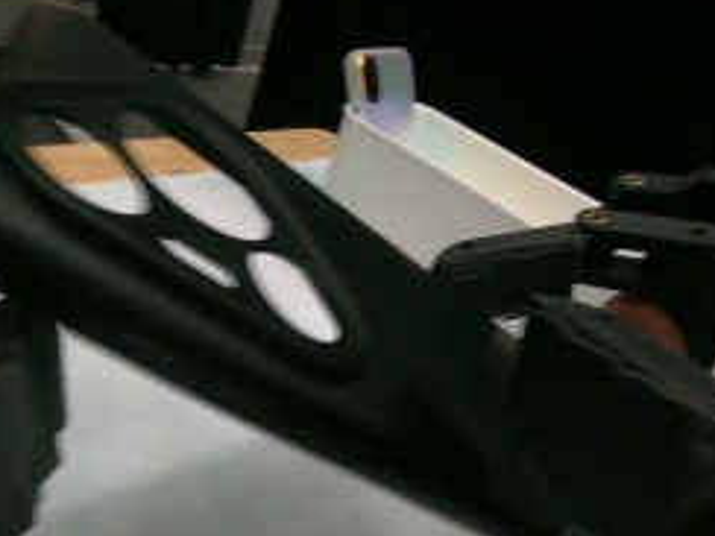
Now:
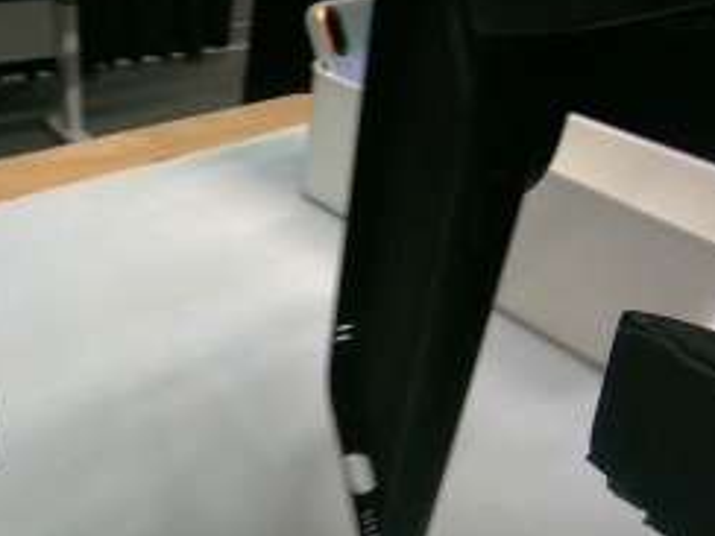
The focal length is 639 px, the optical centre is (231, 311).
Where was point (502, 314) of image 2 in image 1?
hidden
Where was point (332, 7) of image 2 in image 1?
[371, 56]
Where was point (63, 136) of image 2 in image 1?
[70, 133]
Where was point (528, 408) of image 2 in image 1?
hidden
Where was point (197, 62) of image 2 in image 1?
[205, 78]
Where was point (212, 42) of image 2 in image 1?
[221, 60]
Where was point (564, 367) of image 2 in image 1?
hidden
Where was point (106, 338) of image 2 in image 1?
hidden
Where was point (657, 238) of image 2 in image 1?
hidden
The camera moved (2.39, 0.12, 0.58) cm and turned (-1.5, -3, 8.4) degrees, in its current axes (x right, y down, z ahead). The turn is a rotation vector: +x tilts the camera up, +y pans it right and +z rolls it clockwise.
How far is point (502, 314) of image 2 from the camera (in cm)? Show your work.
Match in image 1: hidden, so can't triangulate
Depth ≈ 38.6 cm
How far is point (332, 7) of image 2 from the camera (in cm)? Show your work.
Match in image 1: (371, 56)
Lens distortion: small
With the camera's turn undone = (371, 56) rotated by (1.5, 3, -8.4) degrees = (367, 13)
Disparity in x = 367 - 332 = 35 px
Pixels from centre = 367 - 231 = 136 px
Depth = (focal length * move right - pixels from centre * move ahead) / disparity = (639 * 2.39 - 136 * 0.58) / 35 = (1527.21 - 78.88) / 35 = 1448.33 / 35 = 41.4 cm
